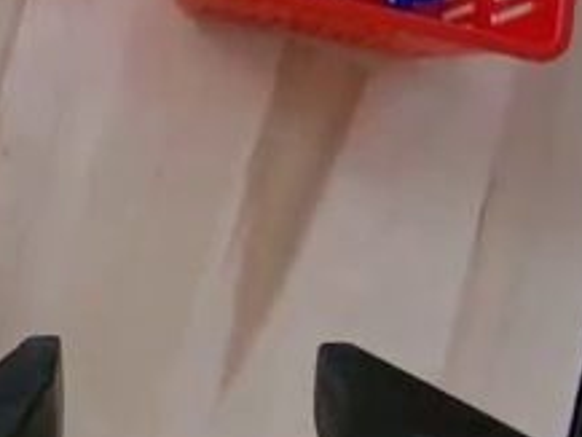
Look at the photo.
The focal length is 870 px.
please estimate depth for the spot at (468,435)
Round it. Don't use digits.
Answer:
eight centimetres
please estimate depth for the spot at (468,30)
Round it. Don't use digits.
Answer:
twenty-five centimetres
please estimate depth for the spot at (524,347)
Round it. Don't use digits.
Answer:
thirty-two centimetres
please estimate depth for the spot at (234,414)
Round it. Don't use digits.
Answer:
twenty-eight centimetres
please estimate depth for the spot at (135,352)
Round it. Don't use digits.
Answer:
twenty-seven centimetres
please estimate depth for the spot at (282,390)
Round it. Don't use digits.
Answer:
twenty-eight centimetres
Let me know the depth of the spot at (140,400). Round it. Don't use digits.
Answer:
twenty-seven centimetres
